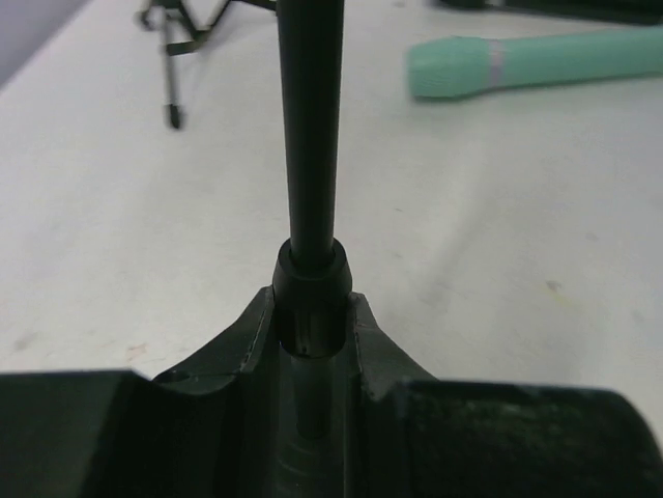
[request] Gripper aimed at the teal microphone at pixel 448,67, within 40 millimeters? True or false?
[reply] False.
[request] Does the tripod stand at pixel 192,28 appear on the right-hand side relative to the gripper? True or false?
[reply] False.
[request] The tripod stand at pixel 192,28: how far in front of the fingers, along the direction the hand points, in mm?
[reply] About 334 millimeters.
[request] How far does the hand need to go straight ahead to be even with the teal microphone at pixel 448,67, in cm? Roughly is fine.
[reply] About 23 centimeters.
